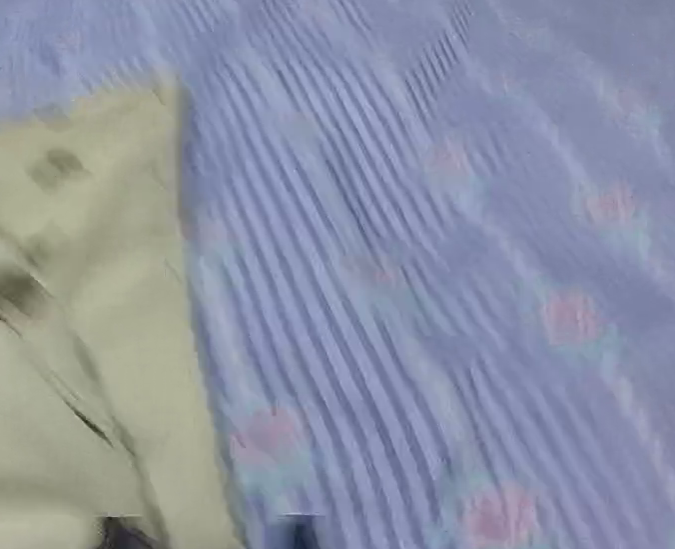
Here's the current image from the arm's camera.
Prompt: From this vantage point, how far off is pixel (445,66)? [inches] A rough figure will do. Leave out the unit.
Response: 12

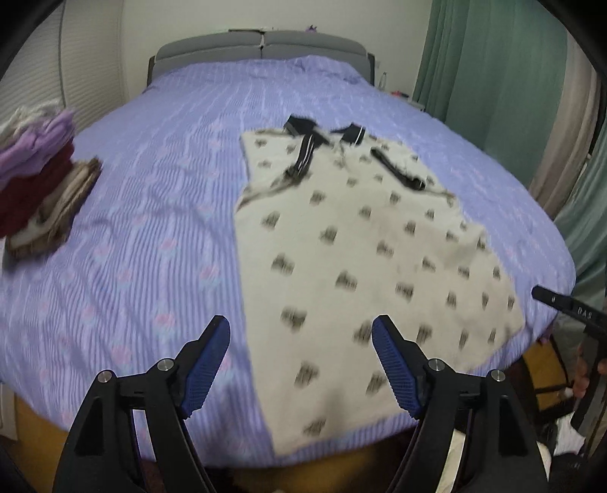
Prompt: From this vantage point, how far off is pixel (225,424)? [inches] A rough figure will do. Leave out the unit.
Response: 6

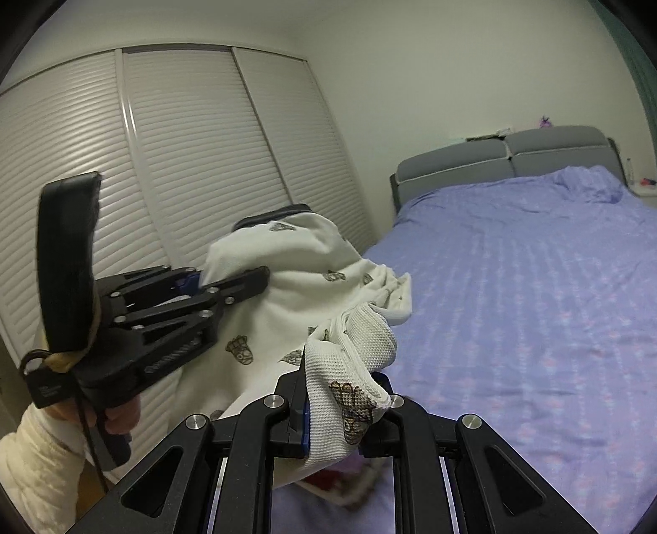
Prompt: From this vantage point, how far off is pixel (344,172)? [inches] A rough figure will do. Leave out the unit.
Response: 88

